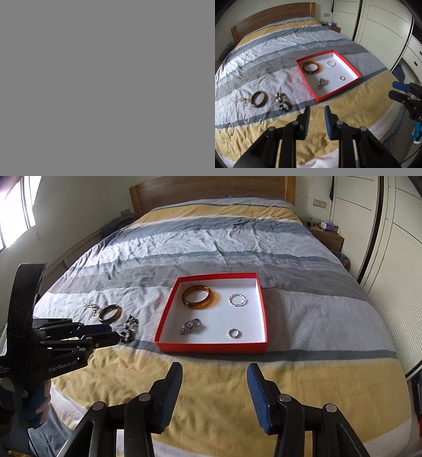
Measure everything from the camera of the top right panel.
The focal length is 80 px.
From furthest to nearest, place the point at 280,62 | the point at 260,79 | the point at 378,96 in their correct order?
the point at 280,62 > the point at 260,79 > the point at 378,96

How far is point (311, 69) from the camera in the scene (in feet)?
1.139

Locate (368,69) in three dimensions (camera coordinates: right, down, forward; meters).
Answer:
(0.289, -0.101, 0.377)

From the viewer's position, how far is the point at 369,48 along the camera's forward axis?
3.368ft

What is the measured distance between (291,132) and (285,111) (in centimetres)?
19.2

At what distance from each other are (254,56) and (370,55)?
912 millimetres

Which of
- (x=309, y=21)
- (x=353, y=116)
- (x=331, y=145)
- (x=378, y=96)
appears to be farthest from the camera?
(x=309, y=21)

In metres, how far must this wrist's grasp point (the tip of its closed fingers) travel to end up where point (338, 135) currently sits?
0.069

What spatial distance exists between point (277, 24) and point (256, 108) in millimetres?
1352

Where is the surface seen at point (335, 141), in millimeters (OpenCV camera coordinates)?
(55, 162, 191)

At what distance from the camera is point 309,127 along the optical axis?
8.36 inches

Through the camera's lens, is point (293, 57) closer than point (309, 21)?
Yes

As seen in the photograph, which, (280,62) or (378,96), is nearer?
(378,96)

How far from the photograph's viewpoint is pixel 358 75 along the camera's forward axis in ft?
0.985

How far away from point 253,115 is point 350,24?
1.833 m

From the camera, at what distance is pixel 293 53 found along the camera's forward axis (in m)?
0.434

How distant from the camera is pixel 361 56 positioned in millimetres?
451

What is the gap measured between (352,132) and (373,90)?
0.316 m

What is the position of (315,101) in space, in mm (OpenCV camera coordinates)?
(-9, 47, 267)

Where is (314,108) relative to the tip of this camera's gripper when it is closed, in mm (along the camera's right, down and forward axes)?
(-10, 35, 119)

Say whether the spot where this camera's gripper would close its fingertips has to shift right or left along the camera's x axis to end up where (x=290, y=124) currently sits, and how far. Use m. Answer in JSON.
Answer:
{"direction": "left", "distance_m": 0.029}

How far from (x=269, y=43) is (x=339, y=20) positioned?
63.80 inches

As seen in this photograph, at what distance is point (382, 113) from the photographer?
0.759 feet

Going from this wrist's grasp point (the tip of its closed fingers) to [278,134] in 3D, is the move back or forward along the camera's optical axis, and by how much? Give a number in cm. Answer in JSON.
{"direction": "back", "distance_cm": 6.8}

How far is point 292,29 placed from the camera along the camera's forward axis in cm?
83.2

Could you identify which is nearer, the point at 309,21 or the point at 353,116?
the point at 353,116

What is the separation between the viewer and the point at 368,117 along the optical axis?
9.10 inches
